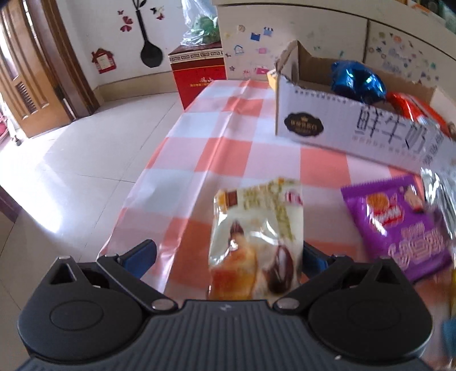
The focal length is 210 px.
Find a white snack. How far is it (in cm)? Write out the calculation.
Pixel: (254, 242)
Edge pixels: (210, 238), (302, 239)
Apparent span = √((302 − 210)² + (239 − 238)²) = 92 px
Actual span ≈ 5.4 cm
Depth = focal length × actual span ÷ apparent span = 210 × 5.4 ÷ 92 = 12.3 cm
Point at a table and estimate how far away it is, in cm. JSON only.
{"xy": [228, 126], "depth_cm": 25.9}
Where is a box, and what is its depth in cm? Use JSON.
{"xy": [342, 126], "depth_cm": 18.4}
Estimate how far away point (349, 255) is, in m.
0.14
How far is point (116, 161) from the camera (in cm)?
71.0
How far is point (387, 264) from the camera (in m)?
0.07
